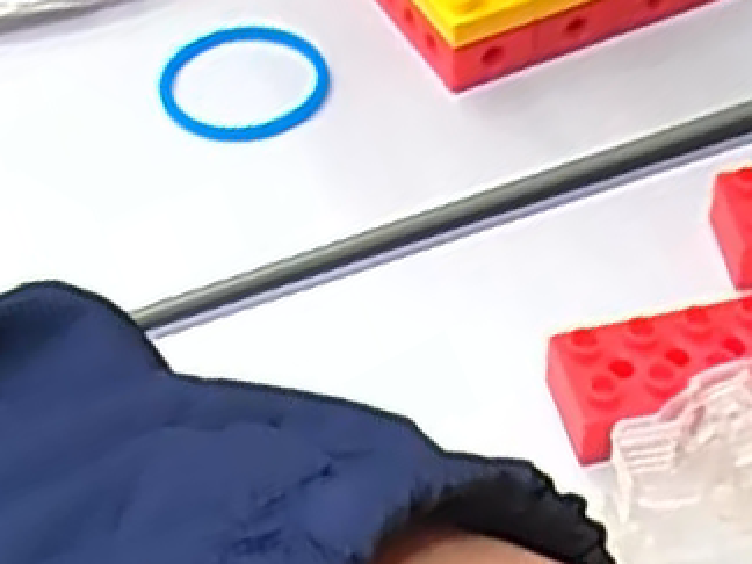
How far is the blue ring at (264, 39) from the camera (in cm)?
49.3
